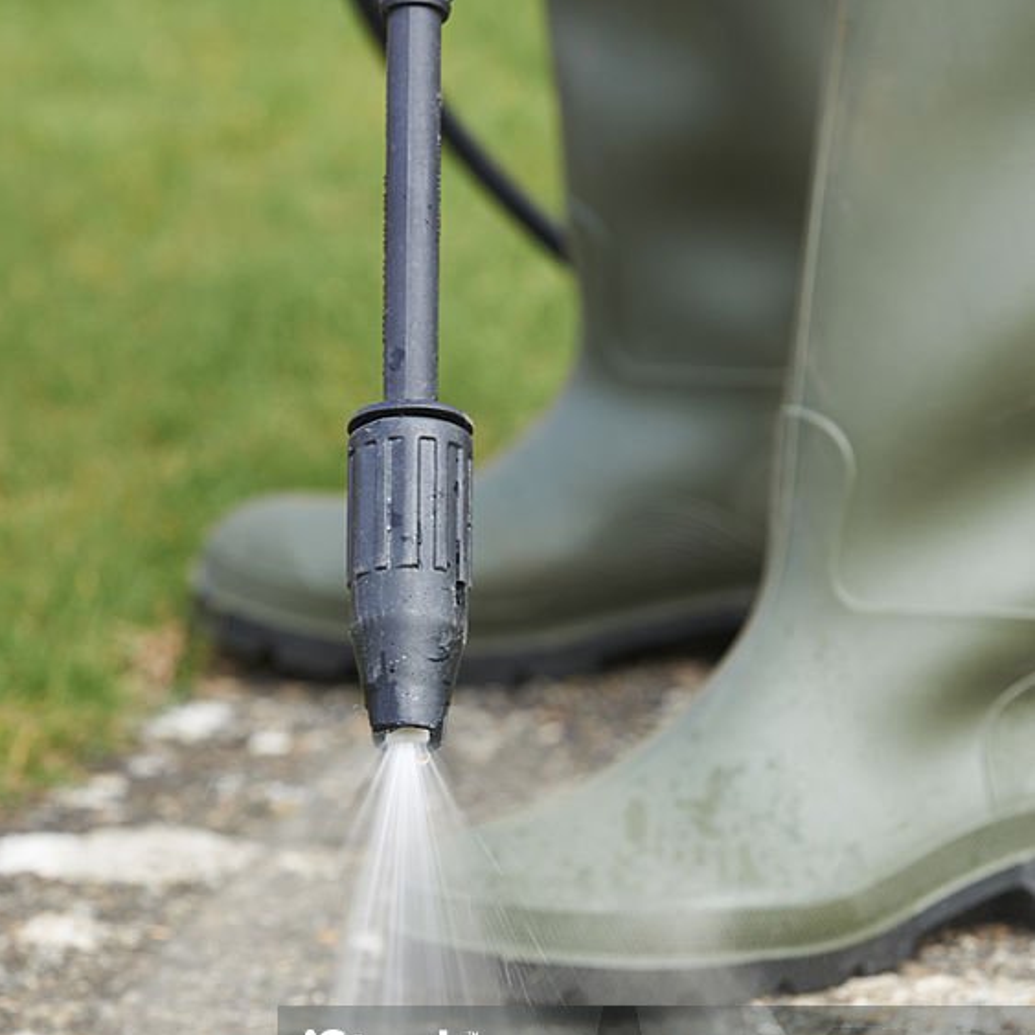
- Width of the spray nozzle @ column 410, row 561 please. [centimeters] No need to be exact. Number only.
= 3
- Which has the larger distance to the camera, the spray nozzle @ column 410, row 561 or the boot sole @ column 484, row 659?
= boot sole
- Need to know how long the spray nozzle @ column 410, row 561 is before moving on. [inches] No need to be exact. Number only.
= 3
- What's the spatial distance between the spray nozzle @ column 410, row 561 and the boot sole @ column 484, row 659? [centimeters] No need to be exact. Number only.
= 48
